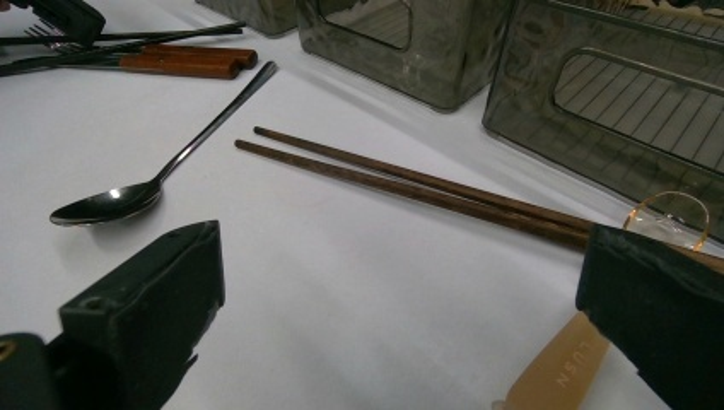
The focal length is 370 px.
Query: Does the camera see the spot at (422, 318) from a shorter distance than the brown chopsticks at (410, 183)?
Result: Yep
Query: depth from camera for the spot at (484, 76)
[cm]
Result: The camera is separated from the spot at (484, 76) by 24.0 centimetres.
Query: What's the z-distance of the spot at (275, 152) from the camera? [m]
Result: The camera sees the spot at (275, 152) at a depth of 0.215 metres.
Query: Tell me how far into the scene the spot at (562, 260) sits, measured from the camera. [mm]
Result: The spot at (562, 260) is at a depth of 159 millimetres.
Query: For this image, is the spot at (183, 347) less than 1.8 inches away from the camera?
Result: Nope
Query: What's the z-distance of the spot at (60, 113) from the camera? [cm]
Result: From the lens, the spot at (60, 113) is about 26.2 centimetres away.
